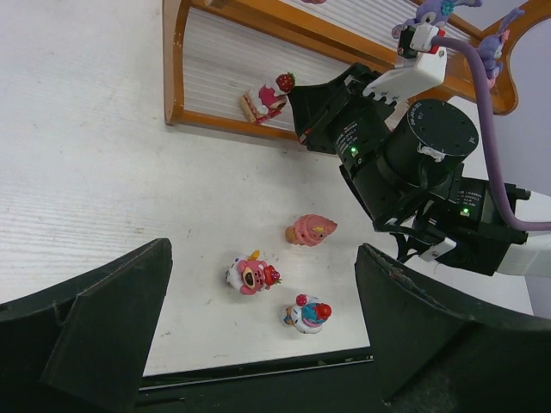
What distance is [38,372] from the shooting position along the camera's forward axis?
2.61 inches

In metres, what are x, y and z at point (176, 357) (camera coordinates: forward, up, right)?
(0.329, -0.144, -0.095)

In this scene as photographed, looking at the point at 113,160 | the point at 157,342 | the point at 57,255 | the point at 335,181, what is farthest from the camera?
the point at 335,181

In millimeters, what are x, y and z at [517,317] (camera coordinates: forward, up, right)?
(71, -23, 52)

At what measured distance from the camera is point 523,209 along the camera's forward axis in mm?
278

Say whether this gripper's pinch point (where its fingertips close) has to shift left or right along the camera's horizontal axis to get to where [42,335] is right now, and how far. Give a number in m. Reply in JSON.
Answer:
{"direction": "left", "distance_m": 0.042}

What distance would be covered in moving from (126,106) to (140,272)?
0.304 metres

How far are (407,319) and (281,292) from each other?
12.88 inches

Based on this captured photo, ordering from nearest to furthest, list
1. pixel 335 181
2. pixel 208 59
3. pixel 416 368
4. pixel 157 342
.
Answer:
1. pixel 416 368
2. pixel 157 342
3. pixel 208 59
4. pixel 335 181

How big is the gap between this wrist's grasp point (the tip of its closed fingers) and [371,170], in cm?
18.9

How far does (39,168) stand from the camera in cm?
30.7

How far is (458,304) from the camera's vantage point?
0.264ft

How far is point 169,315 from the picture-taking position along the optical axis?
0.335m

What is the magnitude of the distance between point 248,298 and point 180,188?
14.6 centimetres

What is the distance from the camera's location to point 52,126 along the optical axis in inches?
12.65

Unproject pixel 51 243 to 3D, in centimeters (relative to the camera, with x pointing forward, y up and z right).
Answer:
(29.7, -2.9, -19.7)

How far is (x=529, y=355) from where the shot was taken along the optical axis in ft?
0.160

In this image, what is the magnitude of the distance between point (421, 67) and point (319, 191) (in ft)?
0.745

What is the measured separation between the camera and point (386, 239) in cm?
53.4

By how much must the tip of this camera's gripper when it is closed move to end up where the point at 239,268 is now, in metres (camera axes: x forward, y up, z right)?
(0.182, -0.040, -0.028)

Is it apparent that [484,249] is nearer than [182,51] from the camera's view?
Yes

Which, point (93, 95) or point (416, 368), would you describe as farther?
point (93, 95)

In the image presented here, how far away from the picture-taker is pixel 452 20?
49.9 centimetres

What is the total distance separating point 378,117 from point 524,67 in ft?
2.644

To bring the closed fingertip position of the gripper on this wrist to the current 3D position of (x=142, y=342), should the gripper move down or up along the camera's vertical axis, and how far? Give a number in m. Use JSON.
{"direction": "down", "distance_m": 0.029}

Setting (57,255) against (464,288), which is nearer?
(57,255)

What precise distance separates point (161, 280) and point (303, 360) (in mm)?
315
